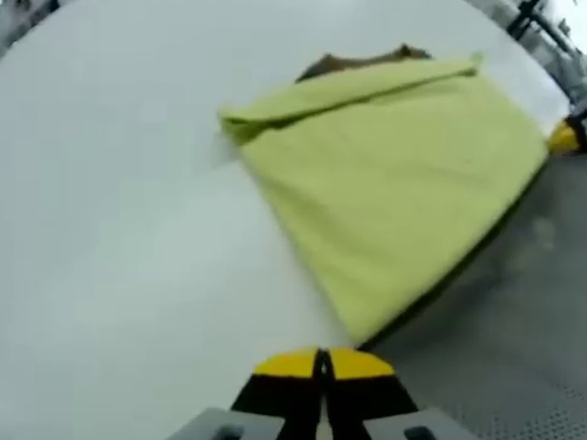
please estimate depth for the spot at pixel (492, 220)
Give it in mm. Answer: Approximately 181 mm.
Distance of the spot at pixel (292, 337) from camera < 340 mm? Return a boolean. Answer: True
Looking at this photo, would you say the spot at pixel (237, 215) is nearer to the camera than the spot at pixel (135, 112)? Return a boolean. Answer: True
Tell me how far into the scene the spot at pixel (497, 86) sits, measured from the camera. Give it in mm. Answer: 277 mm.
